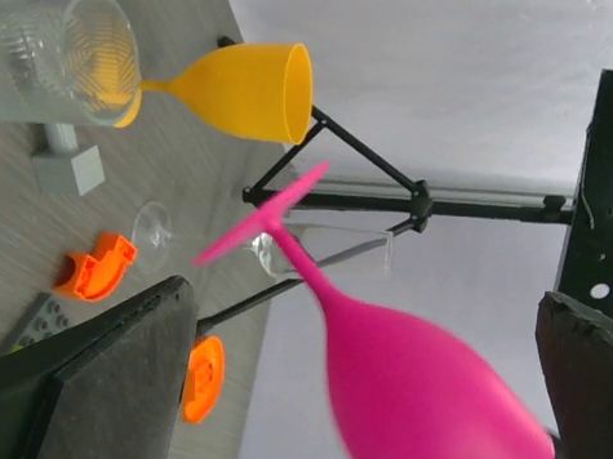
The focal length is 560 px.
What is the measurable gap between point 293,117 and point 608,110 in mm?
340

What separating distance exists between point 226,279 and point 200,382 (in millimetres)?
153

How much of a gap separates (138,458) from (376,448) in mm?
138

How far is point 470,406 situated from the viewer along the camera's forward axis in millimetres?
225

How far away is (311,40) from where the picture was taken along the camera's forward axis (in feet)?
2.628

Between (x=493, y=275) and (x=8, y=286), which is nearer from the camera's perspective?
(x=8, y=286)

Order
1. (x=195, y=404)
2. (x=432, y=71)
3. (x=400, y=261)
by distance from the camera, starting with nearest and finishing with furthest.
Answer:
(x=195, y=404) < (x=432, y=71) < (x=400, y=261)

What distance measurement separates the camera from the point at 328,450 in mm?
896

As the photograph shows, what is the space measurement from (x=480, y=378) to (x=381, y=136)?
0.782 m

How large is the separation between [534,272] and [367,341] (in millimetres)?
830

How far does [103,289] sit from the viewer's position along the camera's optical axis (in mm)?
499

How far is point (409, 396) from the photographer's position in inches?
8.91

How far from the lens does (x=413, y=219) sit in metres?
0.706

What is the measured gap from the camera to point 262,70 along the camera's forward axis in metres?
0.440

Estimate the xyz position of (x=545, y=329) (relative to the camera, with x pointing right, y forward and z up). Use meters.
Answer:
(0.061, 0.136, -0.026)

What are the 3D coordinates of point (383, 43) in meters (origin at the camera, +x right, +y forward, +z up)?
(0.111, 0.778, 0.263)

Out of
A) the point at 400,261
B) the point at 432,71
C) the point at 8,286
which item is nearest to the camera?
the point at 8,286

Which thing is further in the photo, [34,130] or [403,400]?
[34,130]

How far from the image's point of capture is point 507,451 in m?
0.223

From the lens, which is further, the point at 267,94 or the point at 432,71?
the point at 432,71

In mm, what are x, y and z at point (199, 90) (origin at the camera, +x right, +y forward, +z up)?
(-85, 468, 113)

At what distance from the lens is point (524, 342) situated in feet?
3.019

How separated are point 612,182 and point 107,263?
53.6 centimetres
